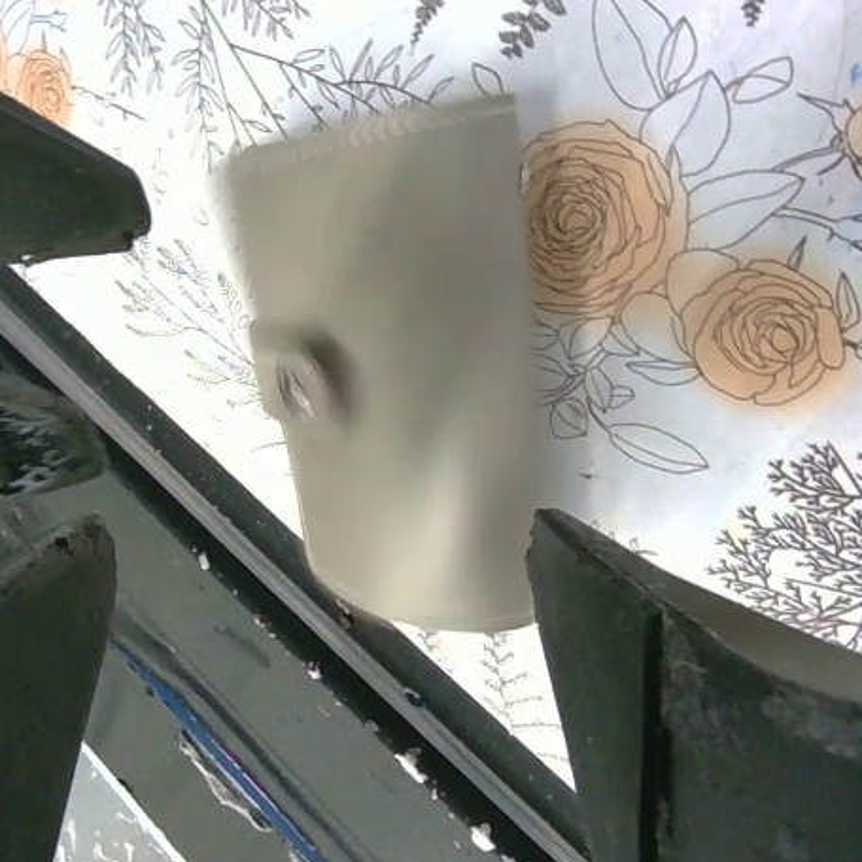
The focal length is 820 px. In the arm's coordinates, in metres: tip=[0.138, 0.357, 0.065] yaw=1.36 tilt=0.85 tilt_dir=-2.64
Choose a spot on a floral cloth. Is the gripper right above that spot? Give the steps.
Floral cloth: at (821, 193)
Where the gripper would land: (408, 484)
Error right in the picture ≈ 0.065 m
Error up in the picture ≈ 0.059 m
Picture right, in the arm's axes = (cos(yaw), sin(yaw)) = (cos(1.36), sin(1.36)) = (0.209, 0.978)
Picture up, in the arm's axes = (-sin(yaw), cos(yaw)) = (-0.978, 0.209)
Move = error right × picture right + error up × picture up = 0.065 × (0.209, 0.978) + 0.059 × (-0.978, 0.209) = (-0.044, 0.076) m
Goal = tip + move = (0.138, 0.357) + (-0.044, 0.076) = (0.094, 0.433) m
Length of the move = √((-0.044)² + 0.076²) = 0.088 m
Lined up (within 0.02 m)? 0.088 ≥ 0.02, so no
